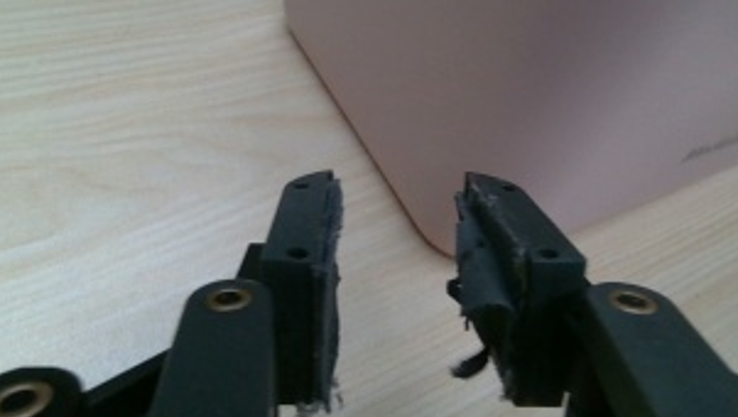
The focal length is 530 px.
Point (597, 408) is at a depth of 7.0 cm.
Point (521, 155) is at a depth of 11.5 cm.
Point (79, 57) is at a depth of 19.1 cm.
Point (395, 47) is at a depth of 15.2 cm.
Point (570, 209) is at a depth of 15.9 cm.
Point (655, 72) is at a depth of 11.7 cm.
